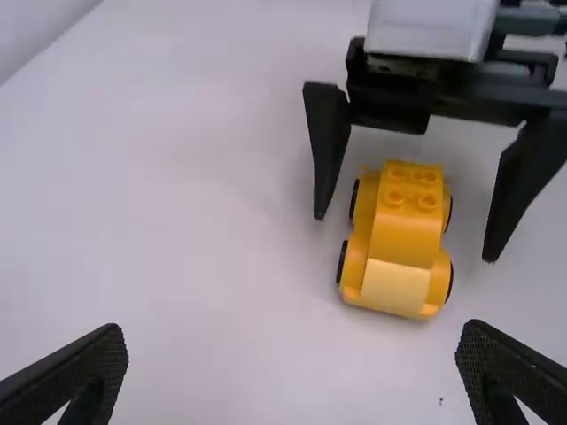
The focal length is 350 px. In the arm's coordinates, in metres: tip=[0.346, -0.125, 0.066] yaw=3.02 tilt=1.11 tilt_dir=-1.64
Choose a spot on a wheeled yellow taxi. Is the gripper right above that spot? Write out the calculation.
Wheeled yellow taxi: pixel (407, 237)
Going straight down, the gripper lands at: (314, 402)
Gap right in the picture ≈ 0.051 m
Gap up in the picture ≈ 0.062 m
Picture right, in the arm's axes = (cos(yaw), sin(yaw)) = (cos(3.02), sin(3.02)) = (-0.993, 0.121)
Picture up, in the arm's axes = (-sin(yaw), cos(yaw)) = (-0.121, -0.993)
Move = gap right · picture right + gap up · picture up = 0.051 · (-0.993, 0.121) + 0.062 · (-0.121, -0.993) = (-0.058, -0.055) m
New position = tip + move = (0.346, -0.125) + (-0.058, -0.055) = (0.288, -0.180) m
Length of the move = √((-0.058)² + (-0.055)²) = 0.080 m
Lined up (within 0.02 m)? 0.080 ≥ 0.02, so no
